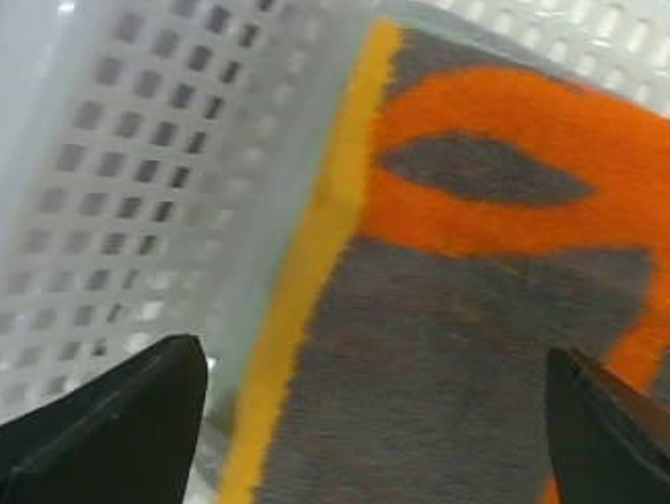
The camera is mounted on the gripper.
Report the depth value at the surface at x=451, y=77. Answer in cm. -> 18.9 centimetres
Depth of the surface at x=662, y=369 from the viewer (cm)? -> 19.6 centimetres
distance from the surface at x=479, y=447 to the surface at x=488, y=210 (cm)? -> 6.3 centimetres
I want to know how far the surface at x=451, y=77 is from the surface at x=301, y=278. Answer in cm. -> 6.1 centimetres
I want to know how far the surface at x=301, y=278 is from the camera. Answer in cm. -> 20.1 centimetres
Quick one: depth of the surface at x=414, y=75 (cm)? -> 19.0 centimetres
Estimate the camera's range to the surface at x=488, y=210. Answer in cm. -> 19.6 centimetres
